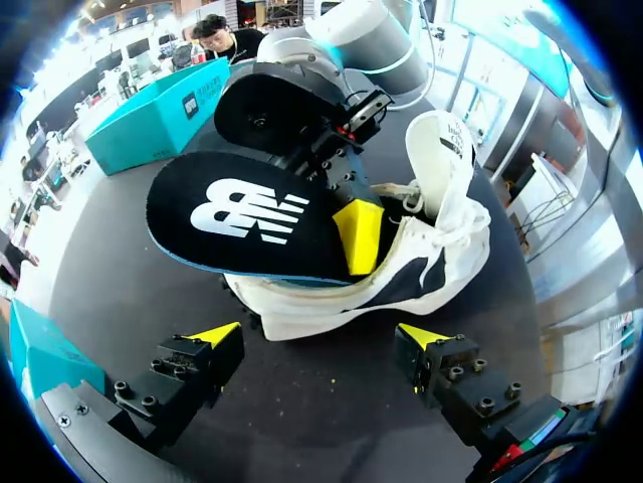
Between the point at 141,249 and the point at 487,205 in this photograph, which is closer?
the point at 141,249

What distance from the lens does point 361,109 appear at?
4.66 inches

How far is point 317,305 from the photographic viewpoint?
130 millimetres

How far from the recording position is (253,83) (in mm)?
101

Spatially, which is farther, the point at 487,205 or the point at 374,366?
the point at 487,205

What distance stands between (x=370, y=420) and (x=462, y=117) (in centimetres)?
337.4

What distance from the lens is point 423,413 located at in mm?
147

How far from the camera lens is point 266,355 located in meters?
0.179

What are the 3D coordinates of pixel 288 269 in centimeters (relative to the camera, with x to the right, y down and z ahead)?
(-1.4, 1.0, 9.5)

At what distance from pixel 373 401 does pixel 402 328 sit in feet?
0.390

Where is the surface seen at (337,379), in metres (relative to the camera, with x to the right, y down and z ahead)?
(0.016, 0.124, 0.170)

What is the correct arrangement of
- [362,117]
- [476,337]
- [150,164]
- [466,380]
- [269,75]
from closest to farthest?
[466,380] < [269,75] < [362,117] < [476,337] < [150,164]

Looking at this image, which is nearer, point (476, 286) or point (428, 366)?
point (428, 366)

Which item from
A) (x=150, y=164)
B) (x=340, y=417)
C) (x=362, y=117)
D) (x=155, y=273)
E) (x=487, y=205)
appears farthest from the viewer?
(x=150, y=164)

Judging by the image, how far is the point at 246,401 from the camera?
154 mm

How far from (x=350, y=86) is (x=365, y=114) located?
589mm

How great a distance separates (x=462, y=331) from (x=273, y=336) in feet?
0.673

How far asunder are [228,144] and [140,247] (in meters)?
0.244

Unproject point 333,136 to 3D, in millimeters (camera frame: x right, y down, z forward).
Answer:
(9, -72, 127)

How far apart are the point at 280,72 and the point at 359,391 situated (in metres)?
0.266

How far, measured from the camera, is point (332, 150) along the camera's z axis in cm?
13.7

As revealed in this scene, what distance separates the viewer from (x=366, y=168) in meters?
0.312

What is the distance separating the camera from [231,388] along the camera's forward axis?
159 millimetres
